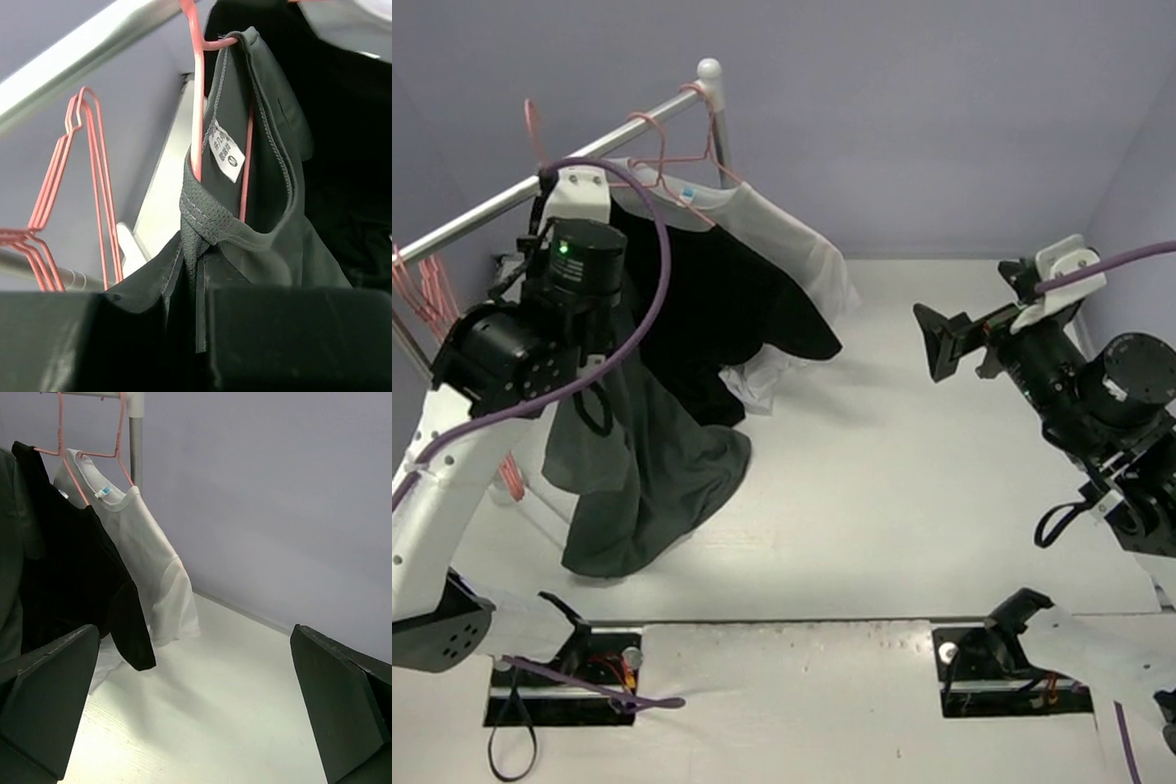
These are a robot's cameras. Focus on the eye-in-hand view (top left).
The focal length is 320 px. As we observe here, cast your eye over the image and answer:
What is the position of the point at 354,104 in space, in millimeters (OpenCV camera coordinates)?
(168, -97, 331)

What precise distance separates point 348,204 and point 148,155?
0.41 metres

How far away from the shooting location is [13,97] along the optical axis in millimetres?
161

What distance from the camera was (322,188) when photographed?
1.662ft

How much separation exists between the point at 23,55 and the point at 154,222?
1.165ft

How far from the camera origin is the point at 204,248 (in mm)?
109

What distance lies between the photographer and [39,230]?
24.9 cm

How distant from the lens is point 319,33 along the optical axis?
0.31m

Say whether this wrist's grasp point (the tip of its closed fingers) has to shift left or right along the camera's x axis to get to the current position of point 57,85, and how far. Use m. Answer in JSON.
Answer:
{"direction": "left", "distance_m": 0.070}

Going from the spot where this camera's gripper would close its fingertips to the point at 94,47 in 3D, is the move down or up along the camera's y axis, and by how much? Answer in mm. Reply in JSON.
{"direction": "up", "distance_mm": 93}

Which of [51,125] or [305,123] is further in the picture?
[51,125]

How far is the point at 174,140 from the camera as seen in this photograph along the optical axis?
2.316ft

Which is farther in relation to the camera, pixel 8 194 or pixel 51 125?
pixel 51 125

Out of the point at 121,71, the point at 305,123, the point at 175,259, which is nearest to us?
the point at 175,259

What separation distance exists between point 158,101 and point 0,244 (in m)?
0.53

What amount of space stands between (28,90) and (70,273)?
0.21 meters

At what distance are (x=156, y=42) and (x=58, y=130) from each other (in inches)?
12.33

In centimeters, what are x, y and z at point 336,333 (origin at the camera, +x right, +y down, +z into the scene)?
(1.4, 1.4, 3.1)

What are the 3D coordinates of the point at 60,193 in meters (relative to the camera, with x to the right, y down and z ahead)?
(-0.211, -0.004, 0.503)

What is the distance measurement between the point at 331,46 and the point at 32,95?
263mm

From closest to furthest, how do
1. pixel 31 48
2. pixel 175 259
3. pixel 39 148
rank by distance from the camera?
1. pixel 175 259
2. pixel 31 48
3. pixel 39 148

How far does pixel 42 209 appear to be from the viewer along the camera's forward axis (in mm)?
260

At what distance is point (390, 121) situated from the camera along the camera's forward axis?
1.057 ft

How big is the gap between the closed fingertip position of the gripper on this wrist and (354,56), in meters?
0.25

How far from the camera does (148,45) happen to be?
64.3 centimetres

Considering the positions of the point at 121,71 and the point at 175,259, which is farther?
the point at 121,71

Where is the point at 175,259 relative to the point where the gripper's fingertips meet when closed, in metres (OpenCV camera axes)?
(-0.005, 0.002, -0.043)
